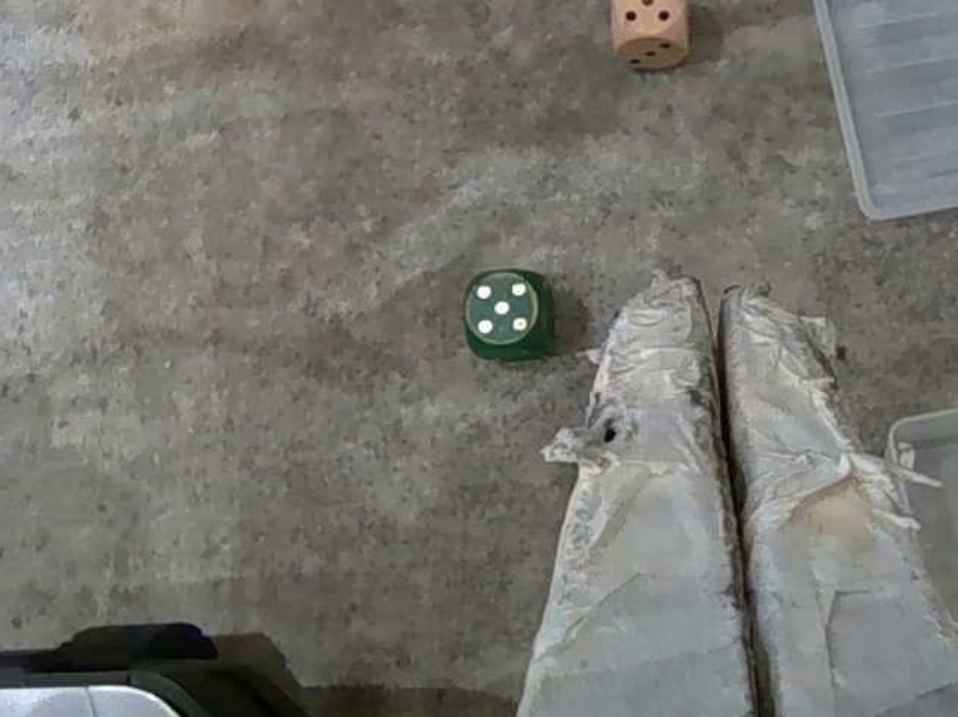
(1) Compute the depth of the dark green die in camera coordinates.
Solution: approx. 59 cm
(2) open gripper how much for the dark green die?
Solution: approx. 6 cm
